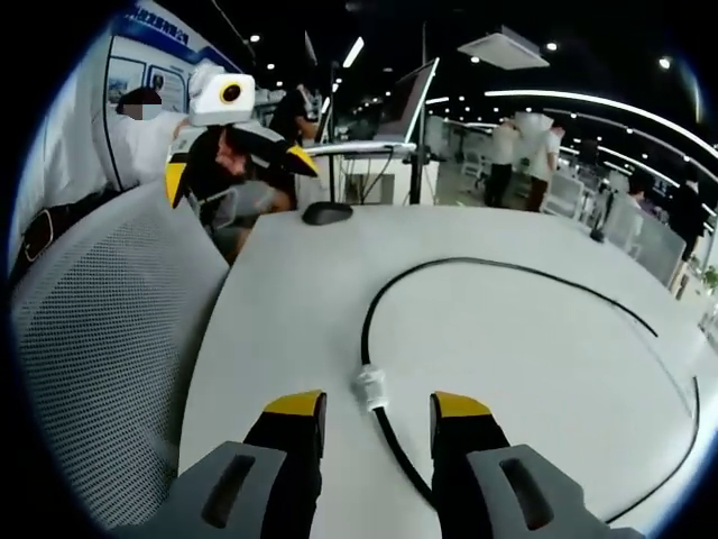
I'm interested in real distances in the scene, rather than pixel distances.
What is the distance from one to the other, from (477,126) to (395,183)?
3.950m

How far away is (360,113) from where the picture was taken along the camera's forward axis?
402.9 cm

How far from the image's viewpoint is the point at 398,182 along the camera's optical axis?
1.782 meters

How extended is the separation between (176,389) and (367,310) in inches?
8.27

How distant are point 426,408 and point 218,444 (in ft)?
0.498

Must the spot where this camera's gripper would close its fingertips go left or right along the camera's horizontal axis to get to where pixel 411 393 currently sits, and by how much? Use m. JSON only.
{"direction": "right", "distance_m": 0.028}

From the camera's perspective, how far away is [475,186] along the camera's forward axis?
145.68 inches

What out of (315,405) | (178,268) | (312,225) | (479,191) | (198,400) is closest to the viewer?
(315,405)

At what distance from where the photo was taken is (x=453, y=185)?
160.26 inches

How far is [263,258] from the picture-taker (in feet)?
1.059

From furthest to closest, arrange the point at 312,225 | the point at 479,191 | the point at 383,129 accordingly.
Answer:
1. the point at 479,191
2. the point at 383,129
3. the point at 312,225

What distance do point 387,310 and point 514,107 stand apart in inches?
220.80

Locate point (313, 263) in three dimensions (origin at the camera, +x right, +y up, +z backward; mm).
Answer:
(-73, 22, -313)

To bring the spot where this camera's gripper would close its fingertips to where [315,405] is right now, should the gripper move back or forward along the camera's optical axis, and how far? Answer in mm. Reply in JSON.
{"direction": "back", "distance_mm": 35}

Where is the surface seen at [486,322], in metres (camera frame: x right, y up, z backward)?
(0.124, -0.045, -0.225)

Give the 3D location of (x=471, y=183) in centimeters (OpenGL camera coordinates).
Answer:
(184.5, 171.0, -371.9)

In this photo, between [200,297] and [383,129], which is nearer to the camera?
[200,297]

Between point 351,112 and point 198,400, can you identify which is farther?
point 351,112

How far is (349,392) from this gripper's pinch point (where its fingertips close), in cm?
4.4

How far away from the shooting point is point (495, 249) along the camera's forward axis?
1.226 feet

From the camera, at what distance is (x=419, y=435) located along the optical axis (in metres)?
0.132

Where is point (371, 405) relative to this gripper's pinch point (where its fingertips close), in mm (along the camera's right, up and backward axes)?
(-2, -19, -12)

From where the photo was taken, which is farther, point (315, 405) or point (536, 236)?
point (536, 236)

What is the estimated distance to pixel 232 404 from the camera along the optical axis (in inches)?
5.49

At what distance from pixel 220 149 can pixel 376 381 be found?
31.8 centimetres

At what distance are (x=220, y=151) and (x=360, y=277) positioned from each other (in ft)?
0.825

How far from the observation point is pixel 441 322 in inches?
8.86
